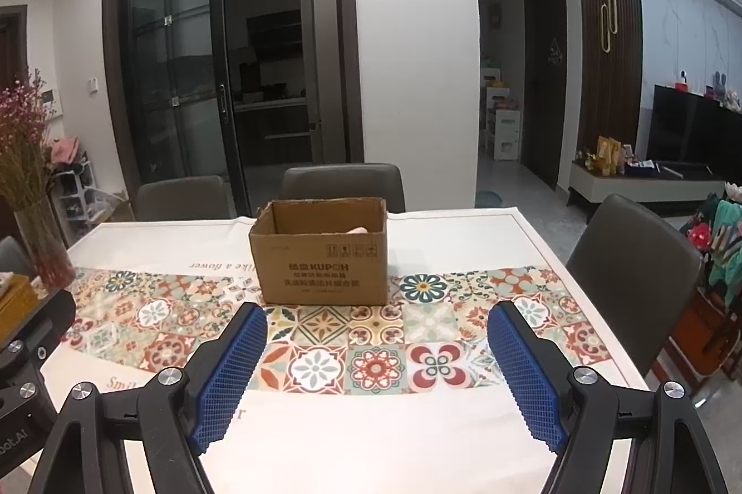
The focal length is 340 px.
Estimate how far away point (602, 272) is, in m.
0.661
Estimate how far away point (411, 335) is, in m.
0.532
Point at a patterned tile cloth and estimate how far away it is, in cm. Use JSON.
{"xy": [422, 342], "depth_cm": 51.2}
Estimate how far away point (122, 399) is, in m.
0.061
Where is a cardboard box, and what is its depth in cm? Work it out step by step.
Position in the image: (308, 260)
Endpoints: (252, 255), (386, 251)
Size in pixels = sqrt((386 - 252)^2 + (255 - 251)^2) = 134 px
Physical size ≈ 22.9 cm
Distance = focal length * physical size / size in pixels = 340 * 22.9 / 134 = 58.1 cm
